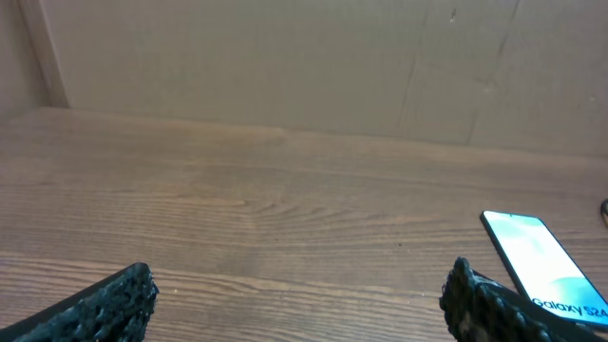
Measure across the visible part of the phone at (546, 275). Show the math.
Real span ≈ 15.5 cm
Edges: (495, 212), (584, 323)
Span in pixels = √((584 - 495)² + (323 - 212)²) = 142 px
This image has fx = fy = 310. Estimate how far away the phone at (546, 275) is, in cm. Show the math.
Depth = focal length × real span / span in pixels = 310 × 15.5 / 142 = 33.8 cm
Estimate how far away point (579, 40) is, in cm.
52.6
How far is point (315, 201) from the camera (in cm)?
41.9
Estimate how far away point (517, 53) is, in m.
0.54
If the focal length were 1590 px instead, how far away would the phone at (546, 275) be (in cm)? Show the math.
Depth = focal length × real span / span in pixels = 1590 × 15.5 / 142 = 173.6 cm
